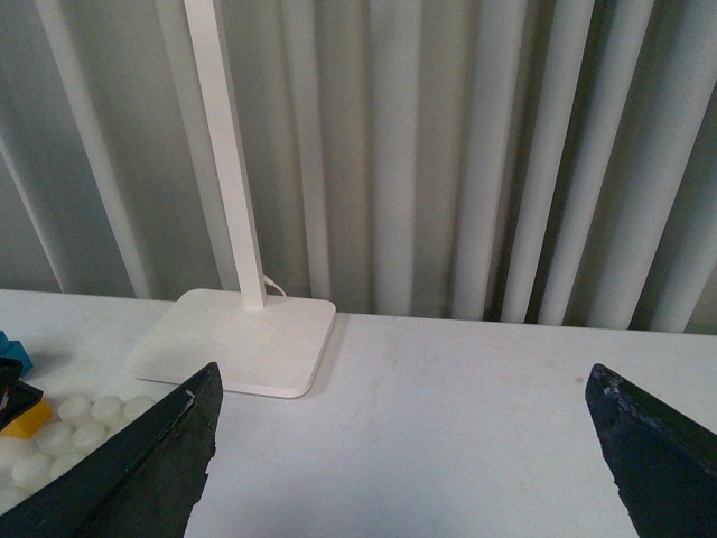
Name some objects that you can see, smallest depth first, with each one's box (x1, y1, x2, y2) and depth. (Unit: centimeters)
yellow block: [0, 399, 53, 439]; 42.3 cm
blue block: [0, 331, 32, 377]; 48.0 cm
white desk lamp: [127, 0, 335, 398]; 51.8 cm

